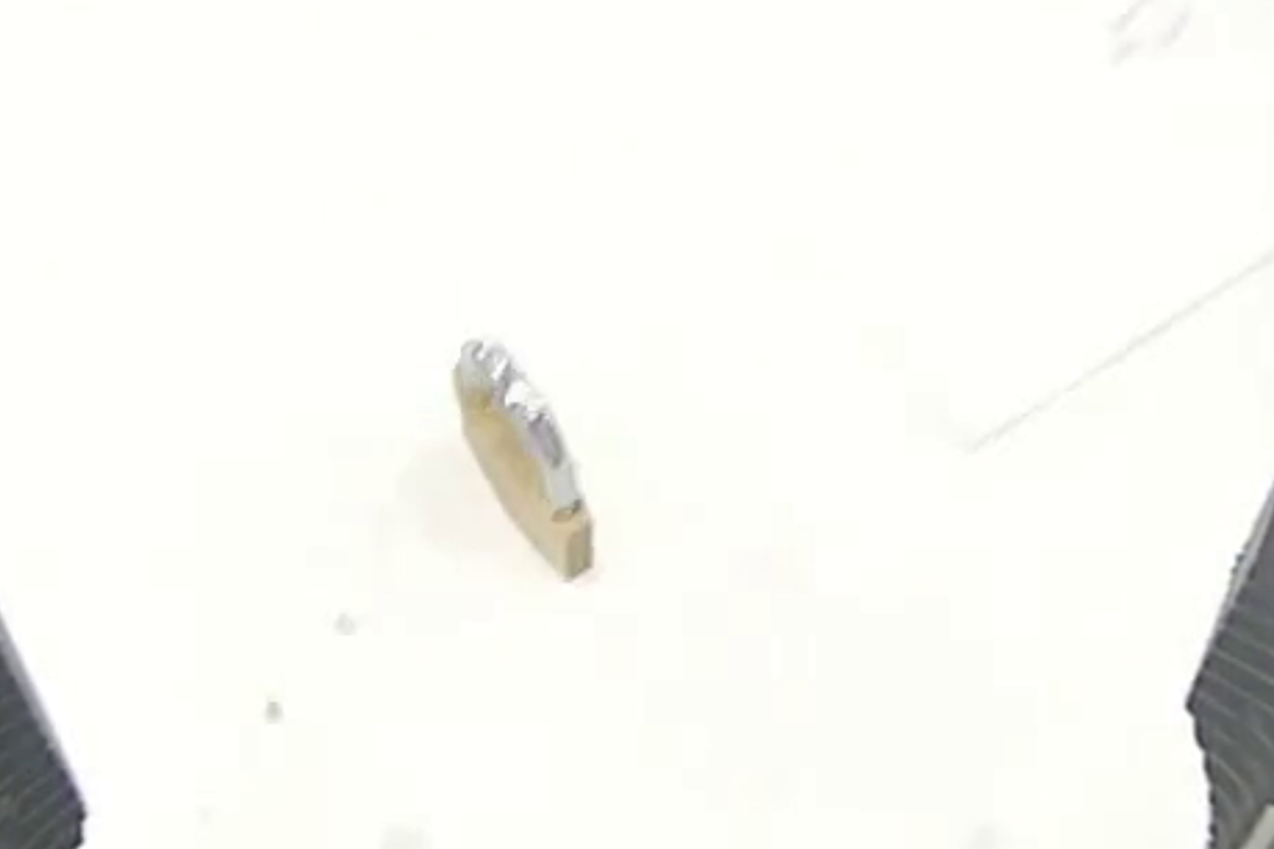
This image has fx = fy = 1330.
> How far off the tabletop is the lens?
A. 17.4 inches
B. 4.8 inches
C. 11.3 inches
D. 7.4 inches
C
